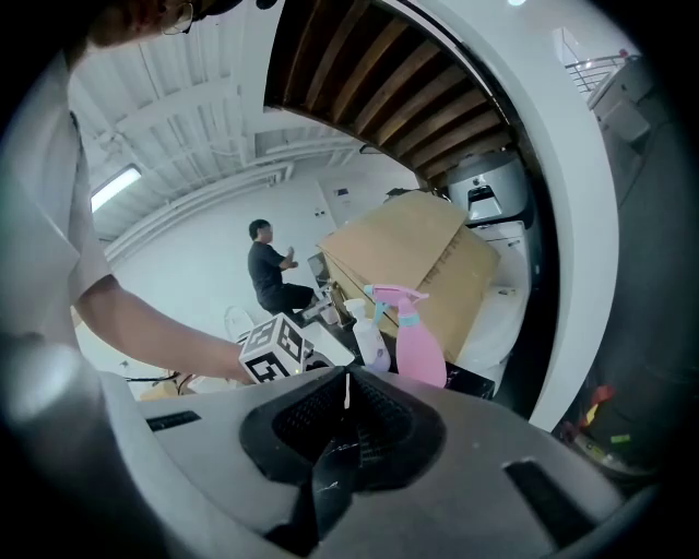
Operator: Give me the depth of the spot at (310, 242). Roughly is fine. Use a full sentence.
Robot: The camera sees the spot at (310, 242) at a depth of 9 ft.
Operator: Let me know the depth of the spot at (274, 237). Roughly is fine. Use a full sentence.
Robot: Along the camera's viewing axis, the spot at (274, 237) is 8 ft out.
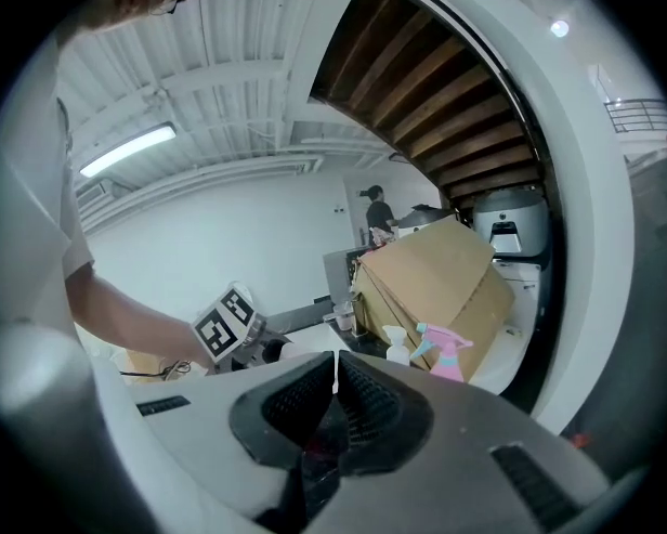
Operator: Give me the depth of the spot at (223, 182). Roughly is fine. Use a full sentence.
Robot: The camera sees the spot at (223, 182) at a depth of 7 ft.
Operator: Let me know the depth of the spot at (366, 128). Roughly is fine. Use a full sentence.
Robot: Along the camera's viewing axis, the spot at (366, 128) is 5 ft out.
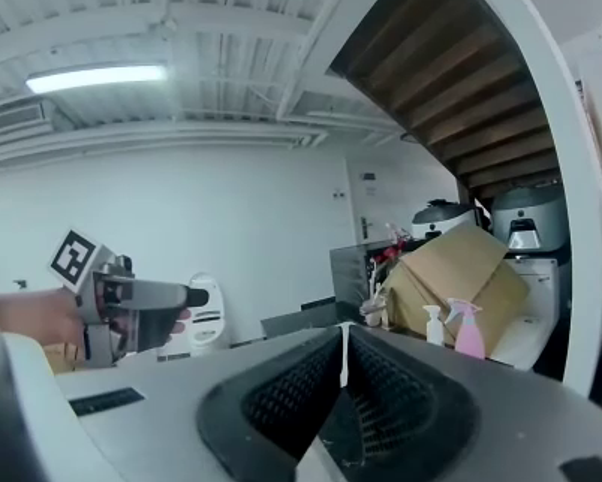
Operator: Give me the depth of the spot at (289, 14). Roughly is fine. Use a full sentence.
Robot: The camera sees the spot at (289, 14) at a depth of 4 ft.
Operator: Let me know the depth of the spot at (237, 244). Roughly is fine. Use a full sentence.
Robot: Along the camera's viewing axis, the spot at (237, 244) is 9 ft out.
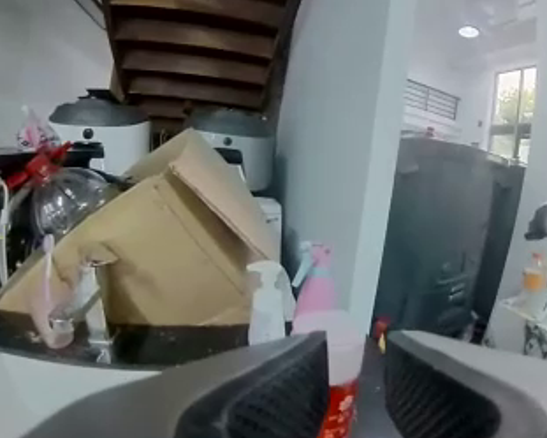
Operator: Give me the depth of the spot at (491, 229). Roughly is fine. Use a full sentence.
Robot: The camera sees the spot at (491, 229) at a depth of 3 ft.
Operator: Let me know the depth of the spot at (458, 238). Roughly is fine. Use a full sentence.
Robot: Along the camera's viewing axis, the spot at (458, 238) is 3 ft out.
